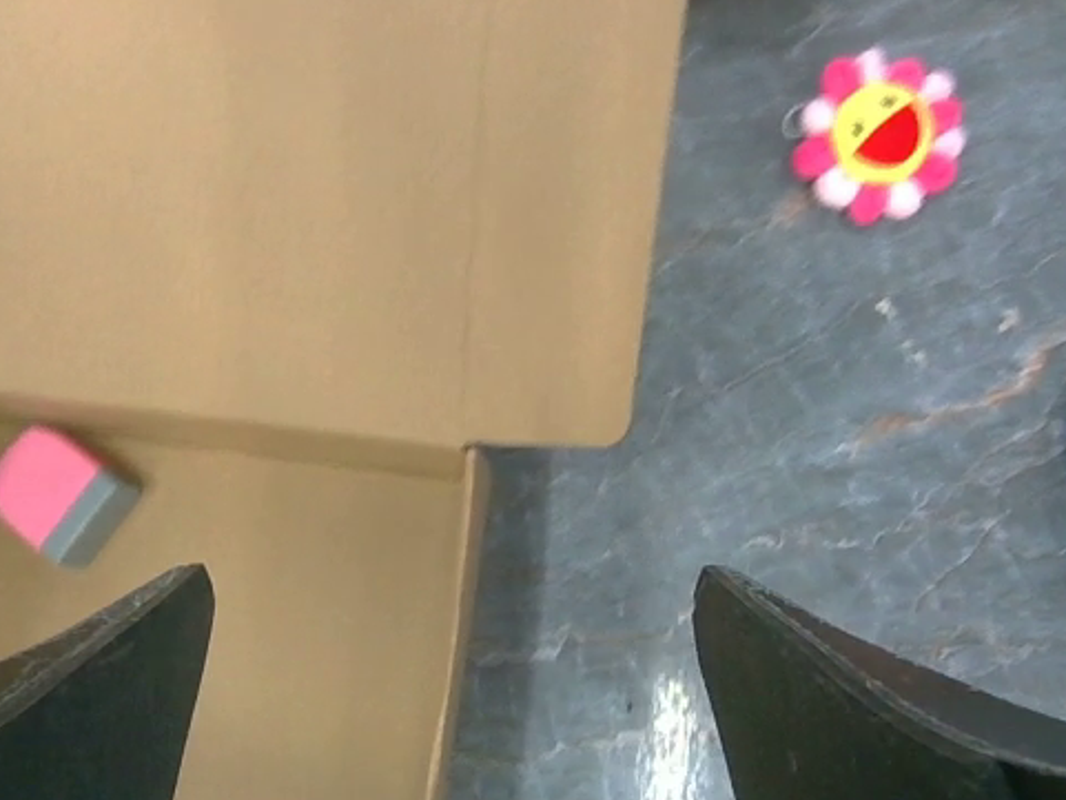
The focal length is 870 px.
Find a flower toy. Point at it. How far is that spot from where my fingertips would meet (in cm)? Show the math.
Where the fingertips would meet: pixel (450, 589), depth: about 14.9 cm
Flower toy: pixel (880, 127), depth: about 34.1 cm
Ahead = object depth - fingertip depth = 34.1 - 14.9 = 19.2 cm
Right of the fingertips: about 16.8 cm
Down from the fingertips: about -15.6 cm
Straight-line distance = sqrt(ahead^2 + right^2 + down^2) = sqrt(19.2^2 + 16.8^2 + (-15.6)^2) = 29.9 cm
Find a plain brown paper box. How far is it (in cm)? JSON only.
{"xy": [271, 211], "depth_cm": 27.4}
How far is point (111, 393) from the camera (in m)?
0.30
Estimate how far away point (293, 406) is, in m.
0.29
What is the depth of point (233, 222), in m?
0.28
